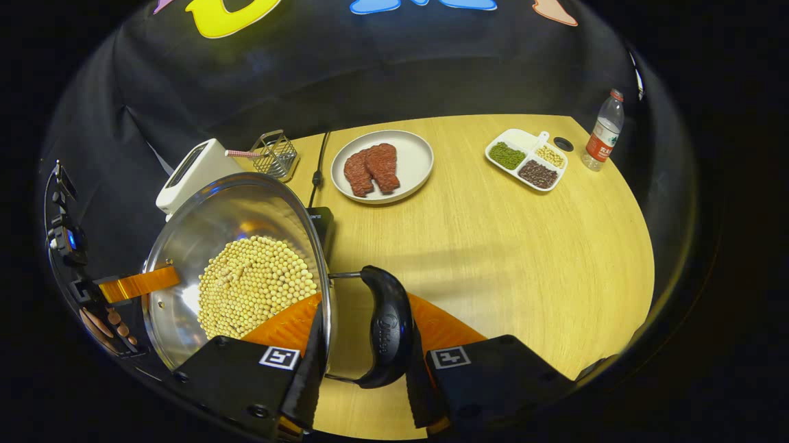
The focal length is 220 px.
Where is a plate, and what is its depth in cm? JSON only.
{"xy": [415, 157], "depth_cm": 43.9}
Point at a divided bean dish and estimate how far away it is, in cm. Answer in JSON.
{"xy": [518, 139], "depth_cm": 37.9}
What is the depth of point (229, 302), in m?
0.18
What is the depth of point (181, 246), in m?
0.20
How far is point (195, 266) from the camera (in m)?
0.21
